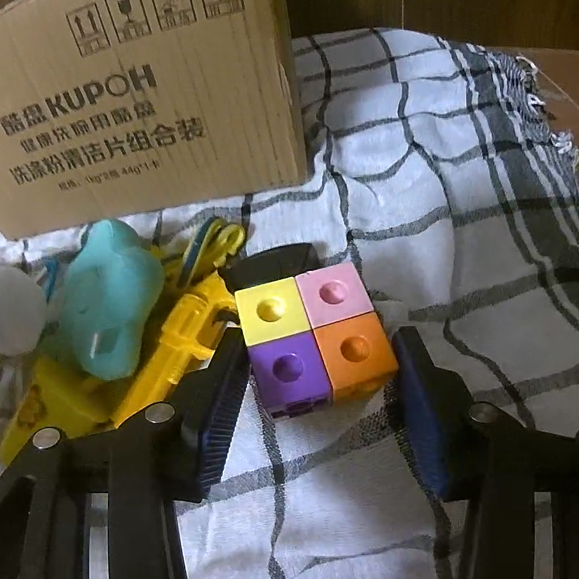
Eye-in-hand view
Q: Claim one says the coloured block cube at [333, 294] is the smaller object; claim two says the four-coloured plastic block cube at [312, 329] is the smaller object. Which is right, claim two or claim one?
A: claim one
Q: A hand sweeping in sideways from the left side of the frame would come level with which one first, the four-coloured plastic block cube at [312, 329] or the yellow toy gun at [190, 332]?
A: the yellow toy gun
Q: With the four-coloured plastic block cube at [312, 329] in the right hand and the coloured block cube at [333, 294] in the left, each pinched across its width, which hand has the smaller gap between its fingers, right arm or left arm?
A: left arm
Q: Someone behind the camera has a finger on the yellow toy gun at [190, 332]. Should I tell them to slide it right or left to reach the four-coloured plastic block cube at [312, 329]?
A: right
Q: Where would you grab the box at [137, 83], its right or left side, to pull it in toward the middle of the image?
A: right
